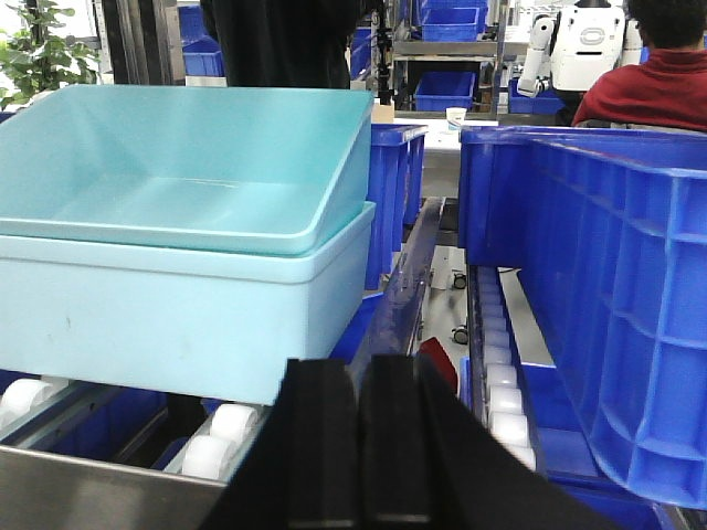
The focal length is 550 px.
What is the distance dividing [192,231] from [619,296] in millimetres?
242

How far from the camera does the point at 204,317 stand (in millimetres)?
337

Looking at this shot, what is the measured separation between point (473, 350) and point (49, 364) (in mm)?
335

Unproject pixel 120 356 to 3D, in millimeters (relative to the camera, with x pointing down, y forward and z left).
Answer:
(71, 356, 152)

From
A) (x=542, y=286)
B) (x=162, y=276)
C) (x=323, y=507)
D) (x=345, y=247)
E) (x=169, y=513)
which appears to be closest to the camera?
(x=323, y=507)

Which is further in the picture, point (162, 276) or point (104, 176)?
point (104, 176)

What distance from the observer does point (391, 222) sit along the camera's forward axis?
1.924 feet

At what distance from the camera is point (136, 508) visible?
0.253 meters

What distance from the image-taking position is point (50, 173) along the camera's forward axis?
0.495 metres

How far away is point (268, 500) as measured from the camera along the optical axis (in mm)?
74

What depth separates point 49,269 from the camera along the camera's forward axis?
35.1 cm

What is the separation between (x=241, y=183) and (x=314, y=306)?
24.3 centimetres

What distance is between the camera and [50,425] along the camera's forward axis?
0.364 m

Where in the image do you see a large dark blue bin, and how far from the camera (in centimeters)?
(597,277), 34.0 centimeters

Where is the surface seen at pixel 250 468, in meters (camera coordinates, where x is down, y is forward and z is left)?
(0.033, 0.081, 0.015)

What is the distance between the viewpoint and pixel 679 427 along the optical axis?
26.6 centimetres

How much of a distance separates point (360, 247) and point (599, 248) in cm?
21.2

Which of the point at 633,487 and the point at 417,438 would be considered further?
the point at 633,487
